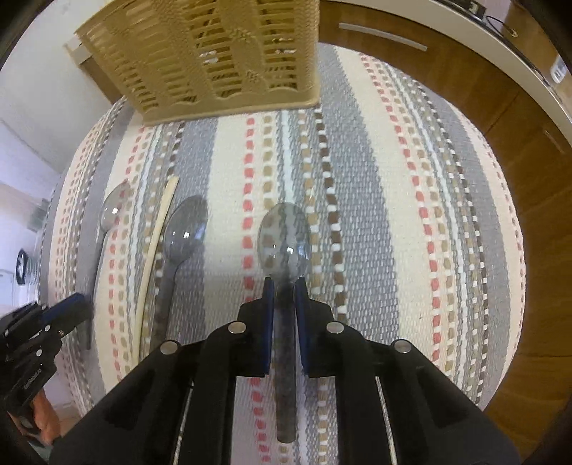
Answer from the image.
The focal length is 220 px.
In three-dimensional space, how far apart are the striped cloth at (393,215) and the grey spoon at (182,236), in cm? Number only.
14.9
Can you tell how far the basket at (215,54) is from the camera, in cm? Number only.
11.1
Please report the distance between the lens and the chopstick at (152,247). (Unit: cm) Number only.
14.5
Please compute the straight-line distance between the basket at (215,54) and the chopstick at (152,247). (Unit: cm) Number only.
15.0
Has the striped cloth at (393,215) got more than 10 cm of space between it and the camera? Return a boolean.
True
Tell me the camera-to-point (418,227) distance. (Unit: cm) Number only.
13.5
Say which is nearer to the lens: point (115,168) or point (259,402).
point (259,402)
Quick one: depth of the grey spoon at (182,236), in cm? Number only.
14.6
